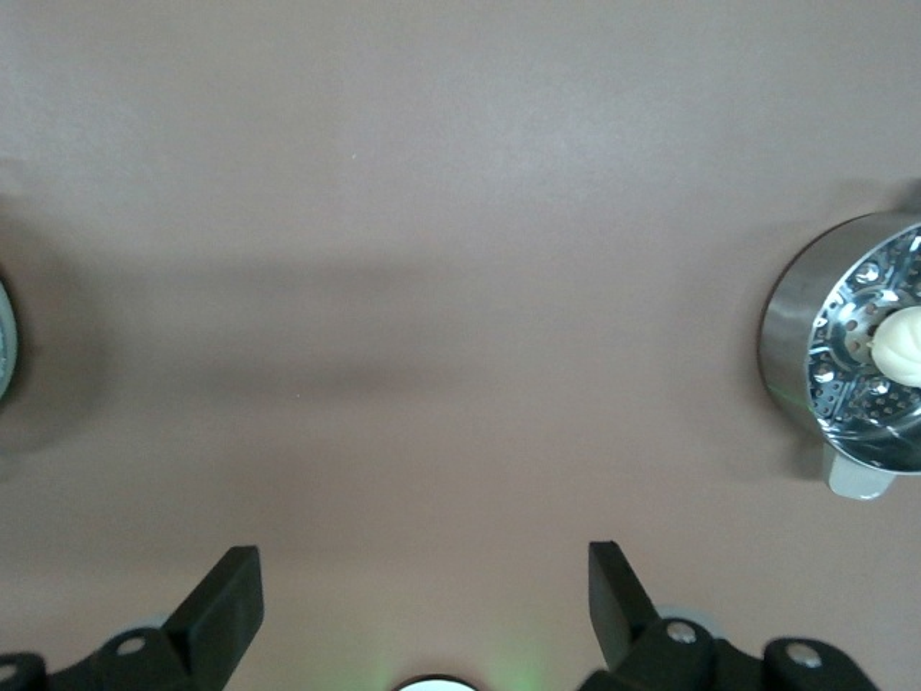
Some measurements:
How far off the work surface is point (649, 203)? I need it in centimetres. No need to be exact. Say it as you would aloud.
zero centimetres
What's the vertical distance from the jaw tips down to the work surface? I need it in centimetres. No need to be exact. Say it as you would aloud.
thirty-nine centimetres
